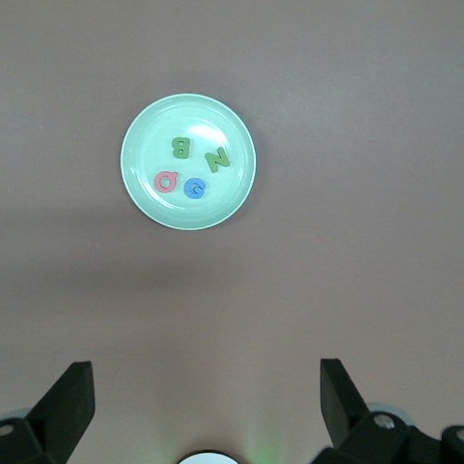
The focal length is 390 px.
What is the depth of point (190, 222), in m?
0.59
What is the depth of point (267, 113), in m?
0.58
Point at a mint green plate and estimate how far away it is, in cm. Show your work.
Position in the image: (188, 159)
Opposite edges: (188, 94), (188, 229)
Size in the image = 229 - 94 = 135 px
Actual size ≈ 19.8 cm
Distance = focal length * actual size / size in the image = 390 * 19.8 / 135 = 57.2 cm
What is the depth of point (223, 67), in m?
0.57
